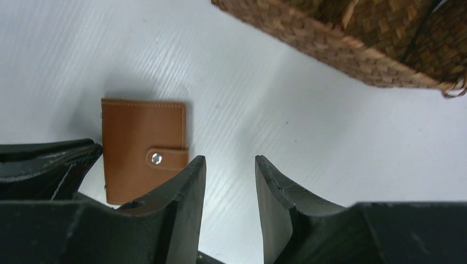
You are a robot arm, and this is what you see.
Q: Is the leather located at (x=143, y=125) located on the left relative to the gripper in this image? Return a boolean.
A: True
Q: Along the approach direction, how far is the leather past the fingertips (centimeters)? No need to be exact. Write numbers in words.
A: Six centimetres
